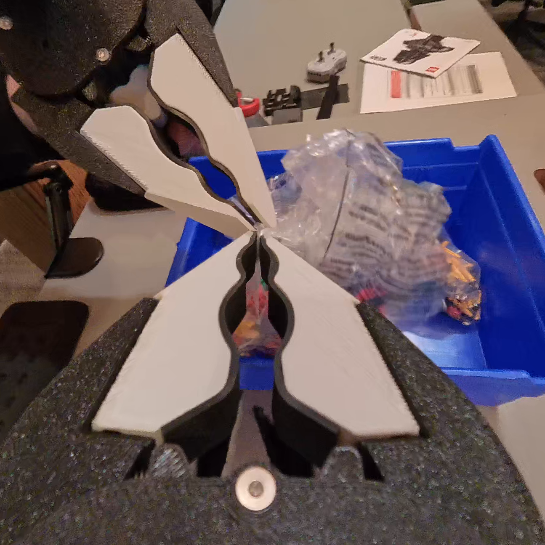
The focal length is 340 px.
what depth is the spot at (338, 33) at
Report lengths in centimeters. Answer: 94 cm.
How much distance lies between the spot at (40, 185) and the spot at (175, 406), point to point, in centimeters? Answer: 65 cm.
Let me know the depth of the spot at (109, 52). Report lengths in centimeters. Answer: 14 cm.
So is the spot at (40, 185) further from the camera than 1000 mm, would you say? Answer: Nope.
